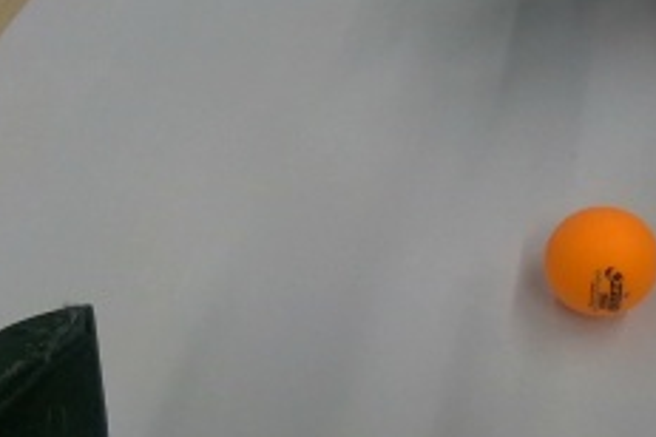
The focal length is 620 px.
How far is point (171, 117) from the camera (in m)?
0.346
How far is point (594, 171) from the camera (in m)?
0.272
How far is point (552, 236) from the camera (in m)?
0.227
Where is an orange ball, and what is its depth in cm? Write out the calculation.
Pixel: (603, 248)
Endpoints: (602, 208), (602, 313)
Span in the image = 313 - 208 = 105 px
Real span ≈ 3.7 cm
Depth = focal length · real span / span in the image = 620 · 3.7 / 105 = 21.8 cm
